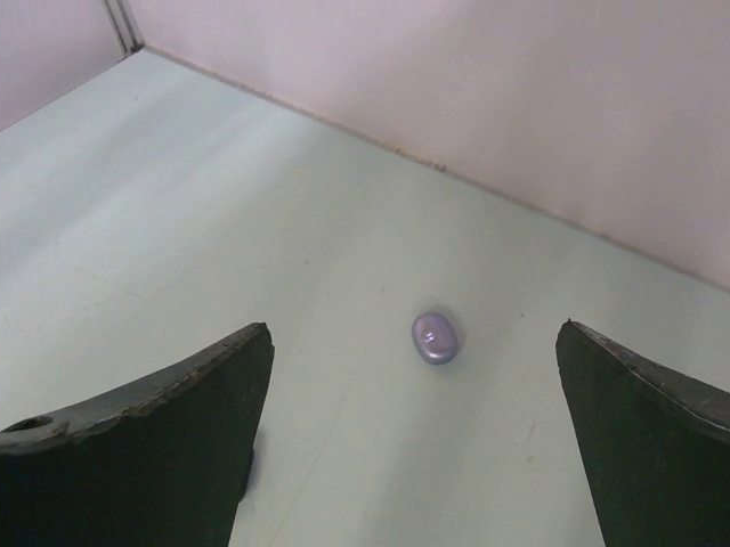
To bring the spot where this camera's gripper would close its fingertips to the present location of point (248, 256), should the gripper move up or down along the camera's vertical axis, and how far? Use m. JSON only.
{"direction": "up", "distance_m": 0.039}

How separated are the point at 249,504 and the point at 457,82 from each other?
1.835 ft

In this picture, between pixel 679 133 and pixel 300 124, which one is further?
pixel 300 124

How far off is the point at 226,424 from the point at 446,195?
644 mm

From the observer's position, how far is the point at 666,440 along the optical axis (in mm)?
80

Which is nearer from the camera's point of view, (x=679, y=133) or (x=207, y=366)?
(x=207, y=366)

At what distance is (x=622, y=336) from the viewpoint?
1.908 feet

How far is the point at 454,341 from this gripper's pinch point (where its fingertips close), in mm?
415

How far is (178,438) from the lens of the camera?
0.09 m

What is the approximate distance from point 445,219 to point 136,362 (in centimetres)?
42.5

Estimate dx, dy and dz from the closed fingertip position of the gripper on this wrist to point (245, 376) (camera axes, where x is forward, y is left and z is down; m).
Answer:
(-0.020, 0.045, 0.009)

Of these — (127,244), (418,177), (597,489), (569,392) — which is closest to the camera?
(597,489)

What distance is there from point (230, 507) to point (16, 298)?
2.023 feet

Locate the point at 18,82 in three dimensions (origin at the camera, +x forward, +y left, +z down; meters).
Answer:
(0.841, 0.550, -0.306)

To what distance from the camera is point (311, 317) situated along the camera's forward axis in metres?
0.60

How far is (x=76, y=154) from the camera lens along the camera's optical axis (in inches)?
29.80

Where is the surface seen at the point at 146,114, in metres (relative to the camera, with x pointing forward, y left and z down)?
(0.817, 0.345, -0.253)

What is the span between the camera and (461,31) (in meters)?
0.60

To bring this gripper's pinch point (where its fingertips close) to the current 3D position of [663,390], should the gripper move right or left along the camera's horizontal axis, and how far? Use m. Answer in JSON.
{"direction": "right", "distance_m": 0.040}

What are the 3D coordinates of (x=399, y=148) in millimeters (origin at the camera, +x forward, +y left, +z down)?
(787, -57, -200)

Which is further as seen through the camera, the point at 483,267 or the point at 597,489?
the point at 483,267

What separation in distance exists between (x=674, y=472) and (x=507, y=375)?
49.4 centimetres

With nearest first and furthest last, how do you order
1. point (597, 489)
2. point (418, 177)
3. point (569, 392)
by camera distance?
point (597, 489) → point (569, 392) → point (418, 177)

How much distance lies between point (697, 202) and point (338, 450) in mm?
527

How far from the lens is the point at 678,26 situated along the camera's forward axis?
0.47 meters

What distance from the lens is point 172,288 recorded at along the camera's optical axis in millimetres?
620

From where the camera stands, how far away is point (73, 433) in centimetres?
7.1
